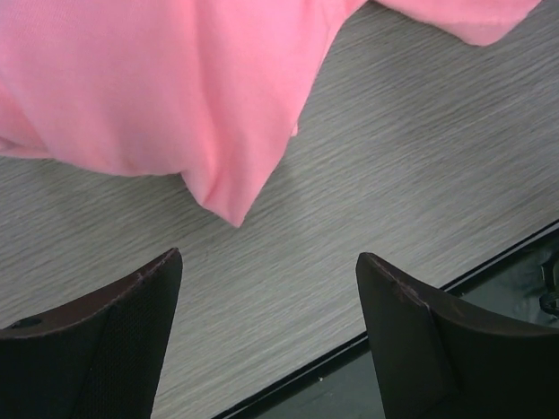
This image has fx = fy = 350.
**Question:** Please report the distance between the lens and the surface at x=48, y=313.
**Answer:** 8.1 centimeters

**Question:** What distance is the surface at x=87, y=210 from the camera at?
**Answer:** 18.9 centimeters

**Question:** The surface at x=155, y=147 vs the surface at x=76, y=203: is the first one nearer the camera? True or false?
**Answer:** true

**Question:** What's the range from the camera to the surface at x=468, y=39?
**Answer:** 22.2 centimeters

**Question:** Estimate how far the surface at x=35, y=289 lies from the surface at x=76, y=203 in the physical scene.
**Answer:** 5.5 centimeters

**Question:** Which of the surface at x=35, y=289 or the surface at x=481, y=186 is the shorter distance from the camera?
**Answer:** the surface at x=35, y=289

